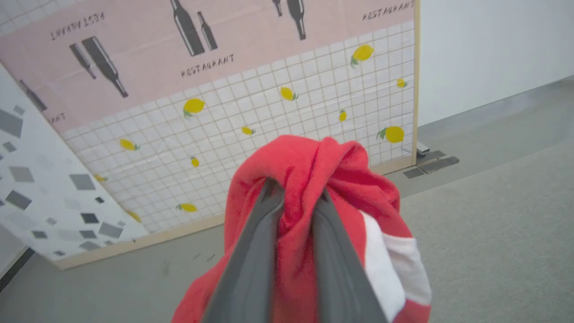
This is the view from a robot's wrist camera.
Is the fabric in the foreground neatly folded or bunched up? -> The fabric is bunched up and hanging loosely.
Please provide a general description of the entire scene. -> A gripper is holding a piece of red and white fabric in the foreground. Behind it stands a decorated panel with a pink upper band showing dark bottles and the word "RESTAURANT", above a white grid pattern with yellow lemons. A section with scattered grey squares is at the left, and a grey floor extends to the right.
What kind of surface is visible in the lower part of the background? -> A plain grey floor is visible.
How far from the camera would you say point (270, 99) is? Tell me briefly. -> 749 mm, roughly.
